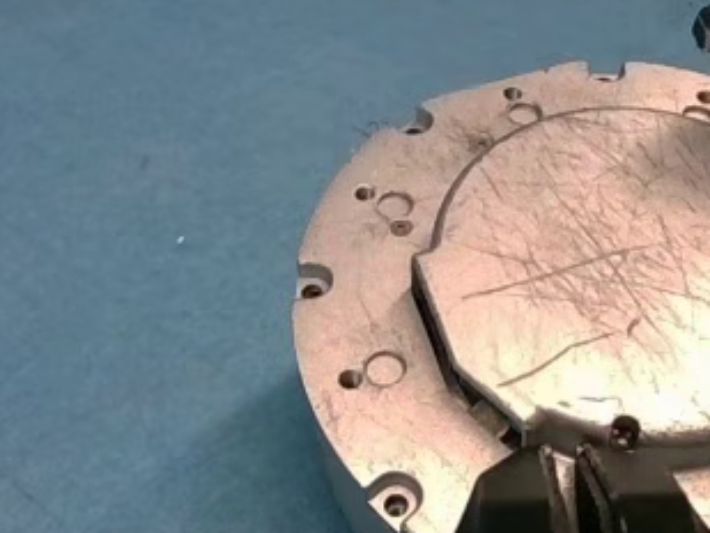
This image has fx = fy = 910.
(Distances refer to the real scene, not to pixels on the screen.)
- the point at (384,19) to the point at (488,47) dist: 0.032 m
- the point at (14,249) to the point at (58,380) dist: 0.036 m
- the point at (134,336) to the point at (515,49) dist: 0.162 m
- the point at (58,380) compared to the point at (400,357), nearer: the point at (400,357)
- the point at (488,47) camera depth: 0.277 m
